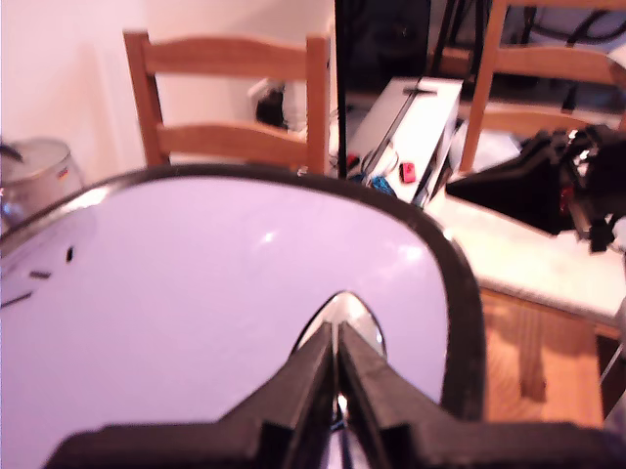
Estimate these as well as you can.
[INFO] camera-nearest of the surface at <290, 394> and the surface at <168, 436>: the surface at <168, 436>
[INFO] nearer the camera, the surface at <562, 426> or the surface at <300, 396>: the surface at <562, 426>
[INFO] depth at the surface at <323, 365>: 4.1 inches
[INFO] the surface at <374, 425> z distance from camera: 3.1 inches
